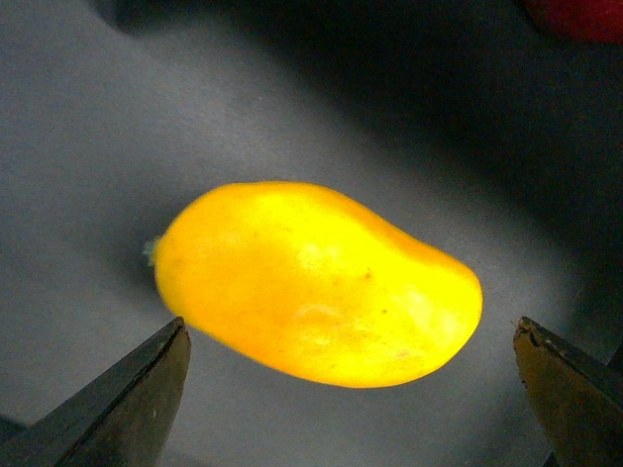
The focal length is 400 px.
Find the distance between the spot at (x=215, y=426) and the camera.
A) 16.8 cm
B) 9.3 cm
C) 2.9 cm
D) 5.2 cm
A
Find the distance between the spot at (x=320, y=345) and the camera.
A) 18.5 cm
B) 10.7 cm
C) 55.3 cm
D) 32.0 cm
B
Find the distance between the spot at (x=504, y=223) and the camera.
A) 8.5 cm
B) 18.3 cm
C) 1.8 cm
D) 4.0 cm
B
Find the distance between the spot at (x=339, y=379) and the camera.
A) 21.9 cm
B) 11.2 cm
B
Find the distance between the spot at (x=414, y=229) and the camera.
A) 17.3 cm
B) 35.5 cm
A
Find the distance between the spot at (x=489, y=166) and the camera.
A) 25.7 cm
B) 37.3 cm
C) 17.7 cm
C
